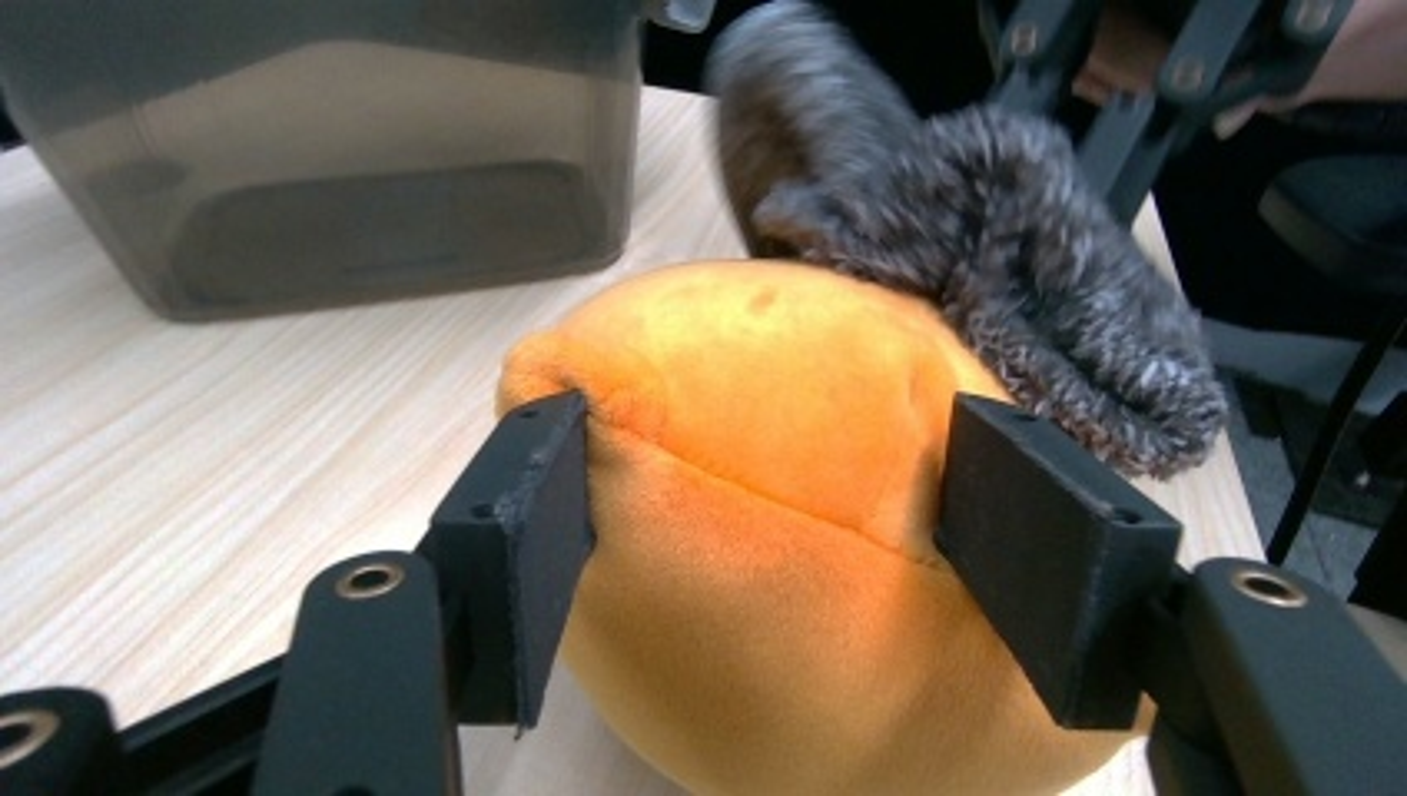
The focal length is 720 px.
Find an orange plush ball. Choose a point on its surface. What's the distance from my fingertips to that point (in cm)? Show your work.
Where the fingertips would meet: pixel (765, 445), depth ≈ 11.4 cm
Orange plush ball: pixel (748, 363), depth ≈ 9.7 cm
Ahead = object depth - fingertip depth = 9.7 - 11.4 = -1.7 cm
Right of the fingertips ≈ -0.4 cm
Down from the fingertips ≈ -1.2 cm
Distance = sqrt(ahead^2 + right^2 + down^2) = sqrt((-1.7)^2 + (-0.4)^2 + (-1.2)^2) = 2.1 cm
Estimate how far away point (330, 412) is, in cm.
24.9
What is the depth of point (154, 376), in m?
0.26
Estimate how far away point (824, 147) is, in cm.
13.6
